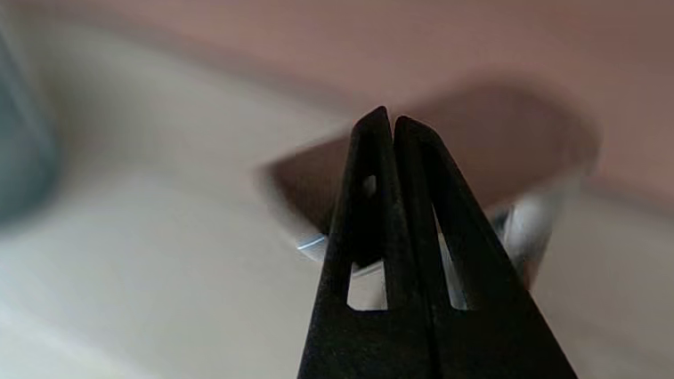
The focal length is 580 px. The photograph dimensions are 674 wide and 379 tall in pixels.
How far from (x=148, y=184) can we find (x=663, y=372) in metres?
0.276

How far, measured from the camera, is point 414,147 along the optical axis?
4.48 inches

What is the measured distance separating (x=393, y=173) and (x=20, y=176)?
0.265 metres

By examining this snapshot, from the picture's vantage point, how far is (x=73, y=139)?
0.337 metres

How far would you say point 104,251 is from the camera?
11.80 inches

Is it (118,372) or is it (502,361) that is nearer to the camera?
(502,361)

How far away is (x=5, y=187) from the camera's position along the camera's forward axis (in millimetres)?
301

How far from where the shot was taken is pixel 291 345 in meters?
0.271

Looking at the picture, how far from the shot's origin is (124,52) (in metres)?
0.274

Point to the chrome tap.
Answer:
(540,217)

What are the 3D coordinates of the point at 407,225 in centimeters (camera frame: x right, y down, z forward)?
(1.2, 0.6, 9.6)

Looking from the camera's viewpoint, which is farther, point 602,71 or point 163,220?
point 163,220

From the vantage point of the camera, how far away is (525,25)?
194 millimetres

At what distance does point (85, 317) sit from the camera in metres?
0.280

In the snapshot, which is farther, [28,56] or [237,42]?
[28,56]

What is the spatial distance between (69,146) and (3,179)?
0.148ft

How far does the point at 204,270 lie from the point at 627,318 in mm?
203

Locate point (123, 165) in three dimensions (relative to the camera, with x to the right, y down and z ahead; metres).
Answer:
(-0.121, -0.014, 0.328)
